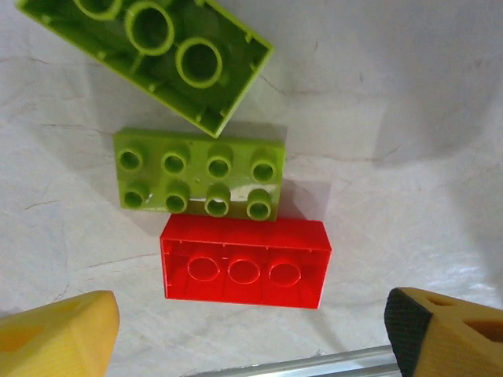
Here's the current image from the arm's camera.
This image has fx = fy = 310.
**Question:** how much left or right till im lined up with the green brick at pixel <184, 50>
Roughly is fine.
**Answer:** Left 2 cm.

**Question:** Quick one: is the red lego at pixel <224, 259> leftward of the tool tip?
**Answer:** Yes.

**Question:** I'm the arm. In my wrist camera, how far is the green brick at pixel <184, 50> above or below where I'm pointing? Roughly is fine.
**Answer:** Up 7 cm.

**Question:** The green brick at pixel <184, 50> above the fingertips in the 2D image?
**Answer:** Yes.

